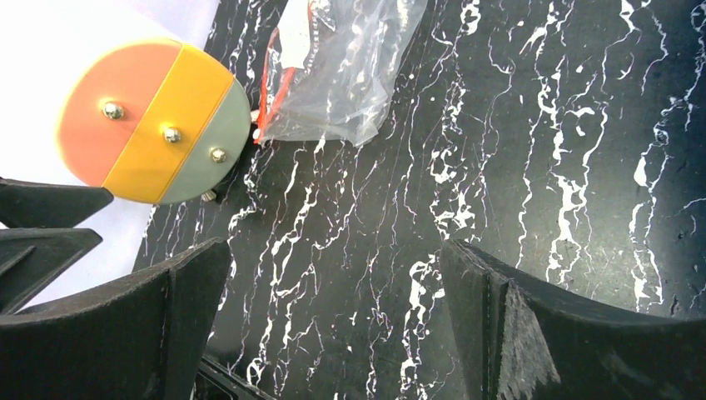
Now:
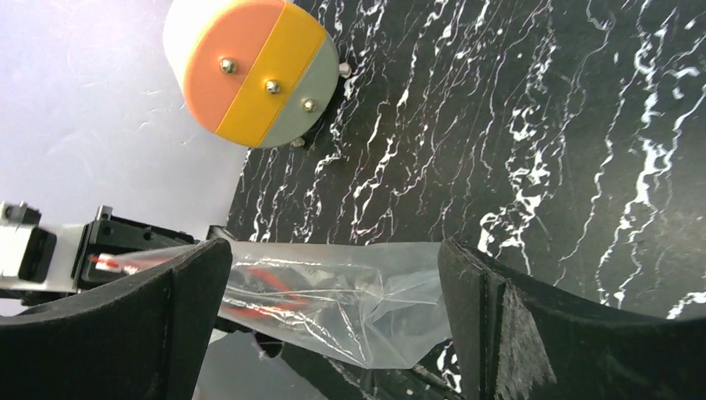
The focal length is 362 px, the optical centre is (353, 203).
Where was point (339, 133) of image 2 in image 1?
[254, 184]
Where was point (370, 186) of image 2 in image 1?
[289, 240]
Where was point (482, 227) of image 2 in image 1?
[412, 277]
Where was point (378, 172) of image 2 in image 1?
[297, 224]
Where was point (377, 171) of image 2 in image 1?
[296, 223]
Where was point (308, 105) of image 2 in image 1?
[217, 154]
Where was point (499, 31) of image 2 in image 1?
[411, 76]
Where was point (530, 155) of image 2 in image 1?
[453, 197]
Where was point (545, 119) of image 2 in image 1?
[464, 160]
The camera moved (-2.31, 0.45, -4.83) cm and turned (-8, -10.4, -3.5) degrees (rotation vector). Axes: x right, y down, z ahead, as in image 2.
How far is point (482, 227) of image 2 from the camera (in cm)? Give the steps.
Match in image 1: (412, 277)
Lens distortion: small
With the camera's turn undone = (412, 277) rotated by (8, 10.4, 3.5) degrees = (477, 233)
Disparity in y = 233 - 227 = 6 px, too small to triangulate
Depth by eye ~ 44.1 cm
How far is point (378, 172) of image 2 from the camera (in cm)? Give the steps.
Match in image 1: (297, 224)
Lens distortion: small
With the camera's turn undone = (297, 224) rotated by (8, 10.4, 3.5) degrees = (364, 172)
Disparity in x = 364 - 378 = -14 px
Pixels from centre = 364 - 353 = 11 px
Depth = (focal length * move right - pixels from centre * move ahead) / disparity = (362 * (-2.31) - 11 * (-4.83)) / (-14) = (-836.22 - (-53.13)) / (-14) = -783.09 / (-14) = 55.9 cm
